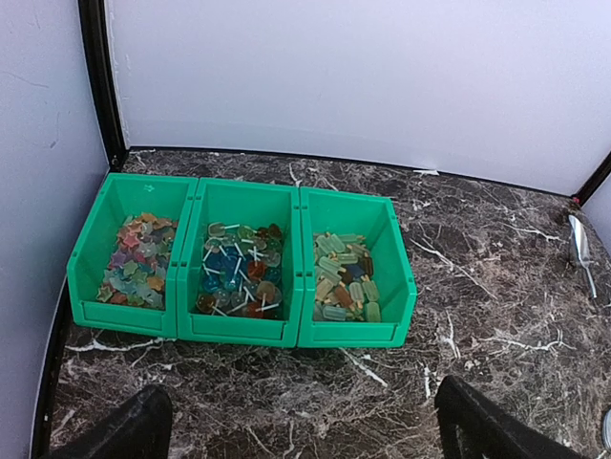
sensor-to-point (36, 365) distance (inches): 11.1
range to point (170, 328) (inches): 11.8
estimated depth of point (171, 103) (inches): 19.4
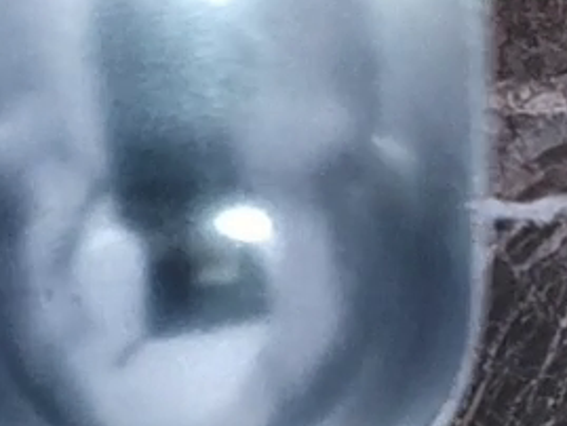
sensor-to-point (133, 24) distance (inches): 4.1
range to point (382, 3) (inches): 4.3
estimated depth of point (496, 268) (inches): 4.1
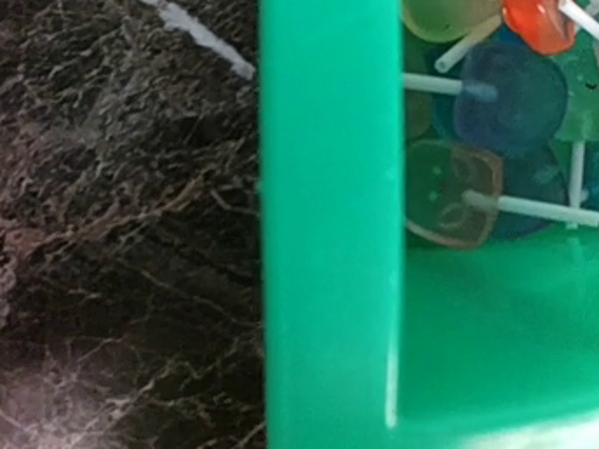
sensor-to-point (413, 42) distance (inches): 4.5
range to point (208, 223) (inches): 6.3
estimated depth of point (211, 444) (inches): 6.4
